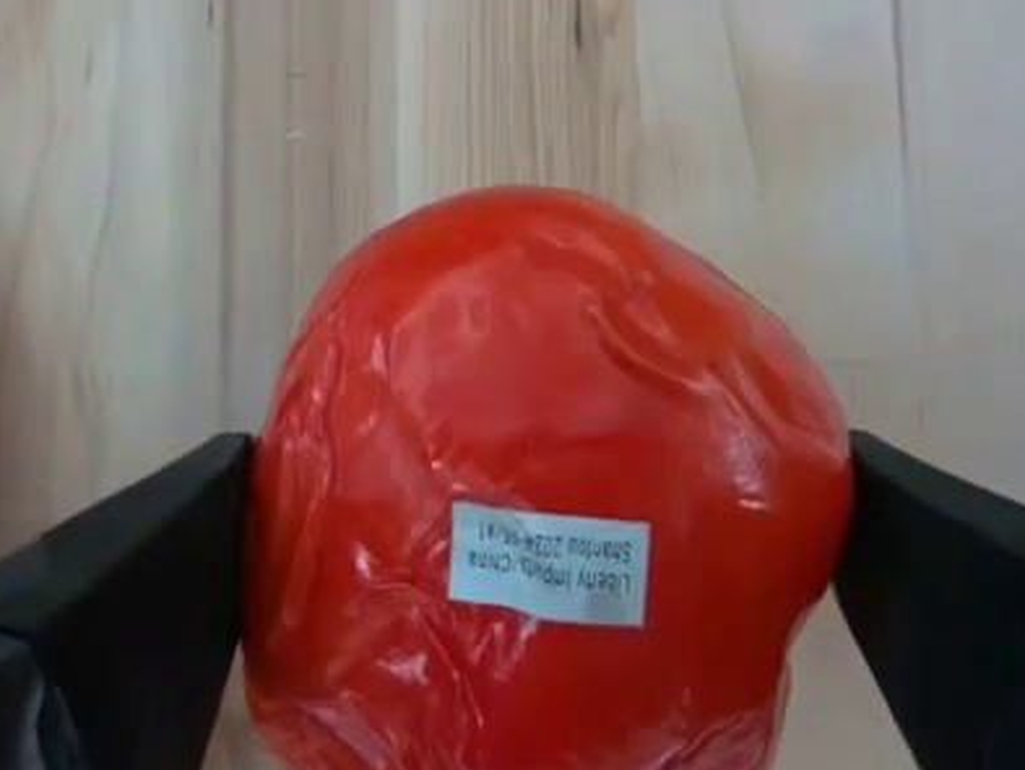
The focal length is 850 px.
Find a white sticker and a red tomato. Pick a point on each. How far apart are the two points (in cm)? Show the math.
White sticker: at (542, 565), depth ~ 8.3 cm
Red tomato: at (537, 373), depth ~ 8.6 cm
Offset across the image ~ 1.9 cm
Depth offset = 8.6 - 8.3 = 0.3 cm
Distance = sqrt(offset across the image**2 + depth offset**2) = sqrt(1.9**2 + 0.3**2) = 1.9 cm
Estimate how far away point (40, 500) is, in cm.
15.6
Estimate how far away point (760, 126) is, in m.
0.146
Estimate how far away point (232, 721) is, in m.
0.147
